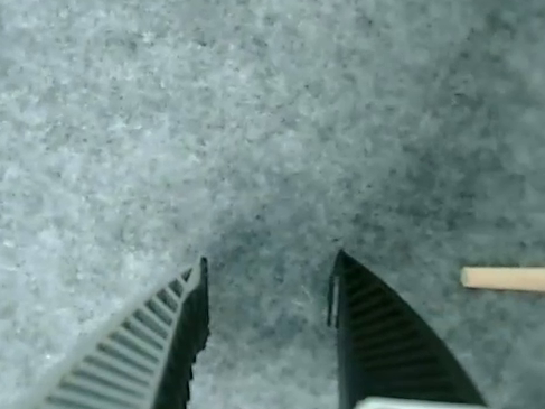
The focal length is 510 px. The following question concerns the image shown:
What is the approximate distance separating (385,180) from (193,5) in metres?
0.076

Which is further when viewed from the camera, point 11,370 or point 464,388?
point 11,370

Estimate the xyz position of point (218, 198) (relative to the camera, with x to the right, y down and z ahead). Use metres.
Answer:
(-0.017, -0.002, 0.157)

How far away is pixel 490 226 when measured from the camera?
0.520ft

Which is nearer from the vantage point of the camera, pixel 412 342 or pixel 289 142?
pixel 412 342

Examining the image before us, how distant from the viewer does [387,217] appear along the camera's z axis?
0.158 m

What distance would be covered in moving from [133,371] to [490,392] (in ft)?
0.417

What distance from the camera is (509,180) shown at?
15.5 centimetres

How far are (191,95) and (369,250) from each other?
2.84 inches

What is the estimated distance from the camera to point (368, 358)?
0.302ft

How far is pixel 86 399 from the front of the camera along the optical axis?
0.084 m

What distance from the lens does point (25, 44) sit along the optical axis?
14.5 cm

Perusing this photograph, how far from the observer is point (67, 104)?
0.492 feet

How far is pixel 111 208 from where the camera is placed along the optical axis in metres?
0.159

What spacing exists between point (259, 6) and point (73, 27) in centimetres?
5.4

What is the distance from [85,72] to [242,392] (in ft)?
0.378

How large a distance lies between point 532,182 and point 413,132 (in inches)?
1.50

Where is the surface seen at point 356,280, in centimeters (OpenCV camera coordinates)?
(1.9, 1.7, 11.7)

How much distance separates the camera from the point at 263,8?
0.465 feet

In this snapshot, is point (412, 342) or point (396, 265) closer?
point (412, 342)

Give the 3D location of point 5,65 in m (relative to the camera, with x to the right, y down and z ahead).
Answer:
(-0.080, -0.041, 0.147)
